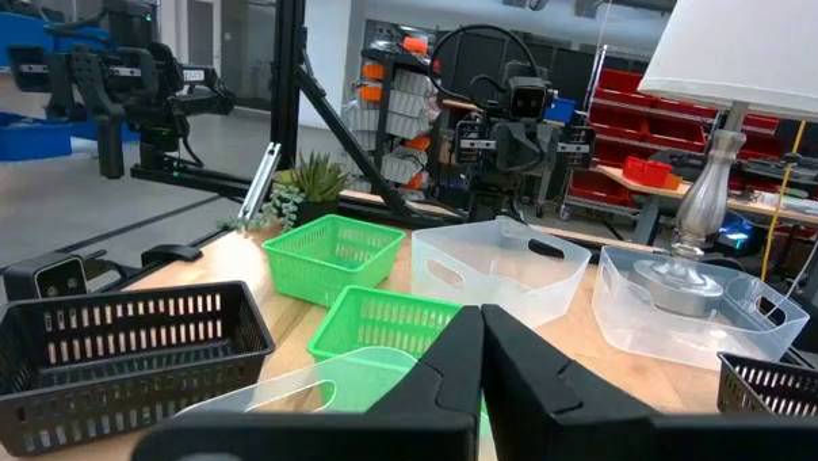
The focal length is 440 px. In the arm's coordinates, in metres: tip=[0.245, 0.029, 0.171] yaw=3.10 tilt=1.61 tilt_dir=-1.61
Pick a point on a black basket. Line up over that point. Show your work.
Black basket: pixel (115, 358)
Spot straight below the gripper: below the image
Error right in the image ≈ -0.232 m
Error up in the image ≈ 0.193 m
Image right, in the arm's axes = (cos(yaw), sin(yaw)) = (cos(3.10), sin(3.10)) = (-0.999, 0.042)
Image up, in the arm's axes = (-sin(yaw), cos(yaw)) = (-0.042, -0.999)
Move = error right · image right + error up · image up = -0.232 · (-0.999, 0.042) + 0.193 · (-0.042, -0.999) = (0.224, -0.203) m
Goal = tip + move = (0.245, 0.029) + (0.224, -0.203) = (0.469, -0.174) m
Length of the move = √(0.224² + (-0.203)²) = 0.302 m
Lined up to begin with (within 0.02 m)? 0.302 ≥ 0.02, so no
